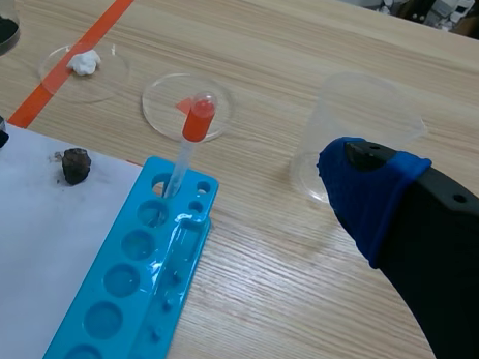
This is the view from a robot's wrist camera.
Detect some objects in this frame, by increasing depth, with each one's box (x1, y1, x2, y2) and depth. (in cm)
- plastic pipette: [162, 93, 216, 198]; 19.0 cm
- dark brown rock: [61, 148, 91, 185]; 32.2 cm
- clear plastic beaker: [291, 72, 426, 203]; 32.6 cm
- clear petri dish: [142, 73, 235, 141]; 40.4 cm
- white cotton ball: [68, 50, 101, 76]; 40.7 cm
- clear petri dish: [38, 42, 129, 103]; 41.6 cm

